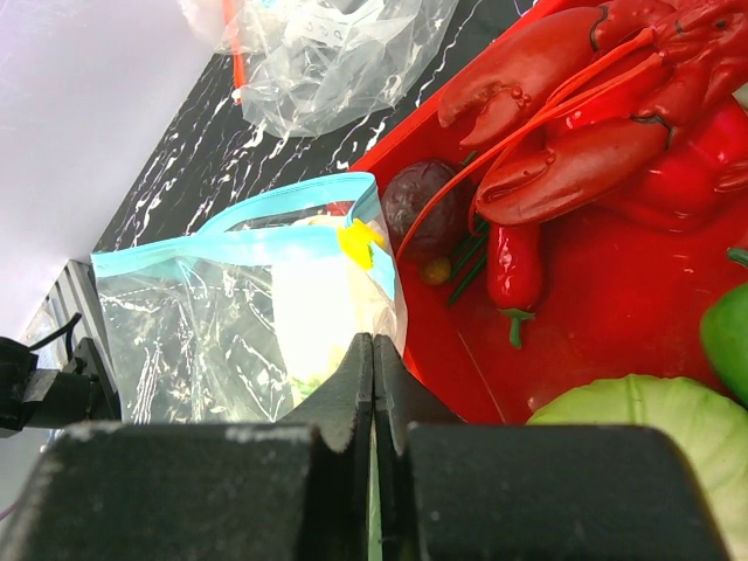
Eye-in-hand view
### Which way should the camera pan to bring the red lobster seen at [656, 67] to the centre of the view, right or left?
Right.

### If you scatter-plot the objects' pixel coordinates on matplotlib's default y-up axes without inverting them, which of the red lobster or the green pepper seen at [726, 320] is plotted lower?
The red lobster.

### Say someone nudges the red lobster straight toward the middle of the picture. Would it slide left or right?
Left.

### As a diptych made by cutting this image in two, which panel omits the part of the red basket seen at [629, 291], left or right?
Left.

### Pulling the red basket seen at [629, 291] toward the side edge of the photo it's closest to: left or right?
Right.

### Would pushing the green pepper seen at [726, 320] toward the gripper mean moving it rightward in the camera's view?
No.

